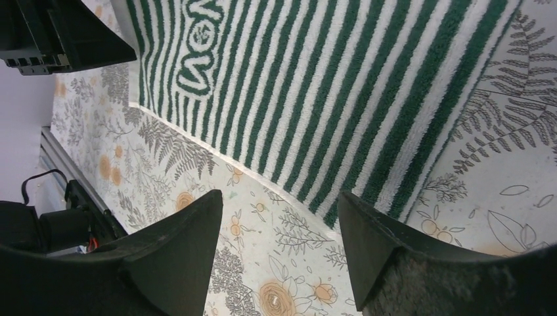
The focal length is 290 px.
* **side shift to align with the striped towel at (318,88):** Right by 1.1 inches
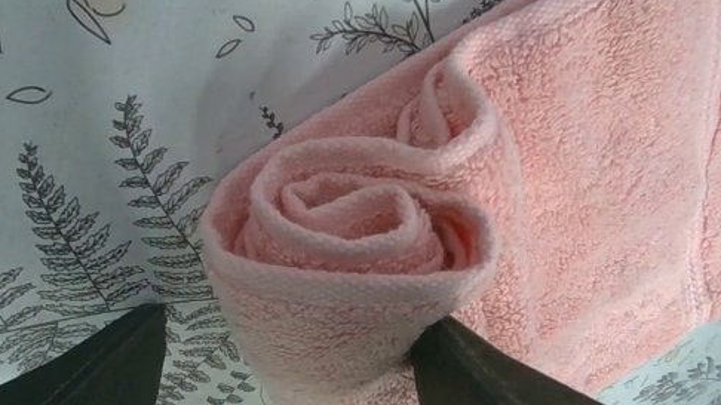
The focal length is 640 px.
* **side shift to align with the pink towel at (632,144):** Right by 3.6 inches
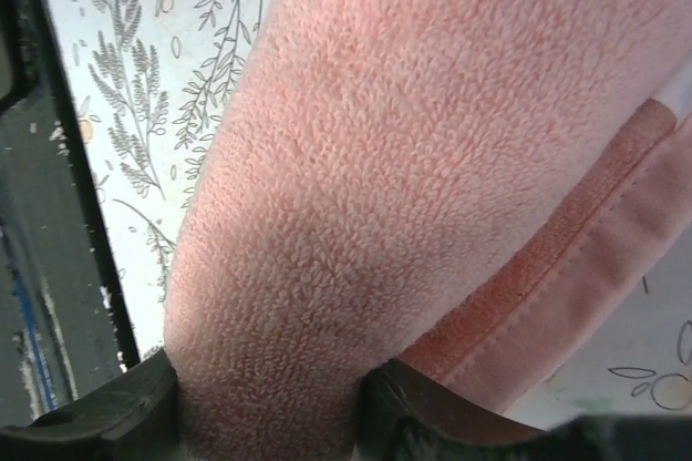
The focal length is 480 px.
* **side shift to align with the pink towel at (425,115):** Right by 1.0 inches
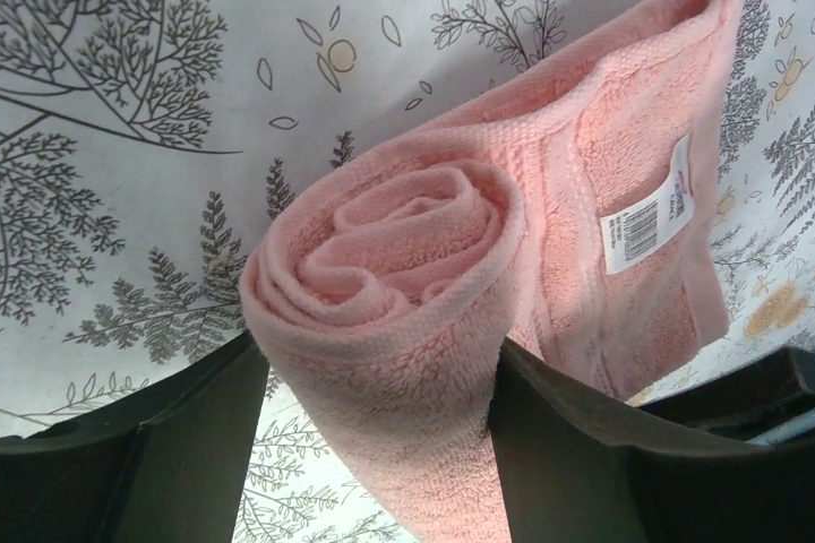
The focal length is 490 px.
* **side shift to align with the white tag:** Right by 3.5 inches
